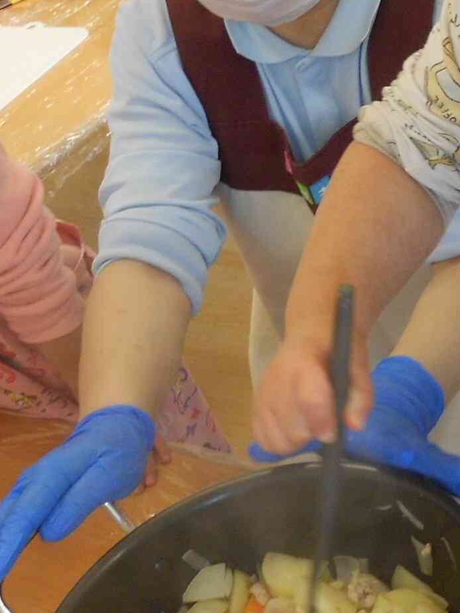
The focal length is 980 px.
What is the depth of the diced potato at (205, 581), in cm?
73.9
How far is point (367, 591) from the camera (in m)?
0.720
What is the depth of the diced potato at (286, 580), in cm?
74.4
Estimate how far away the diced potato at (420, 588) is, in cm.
70.7
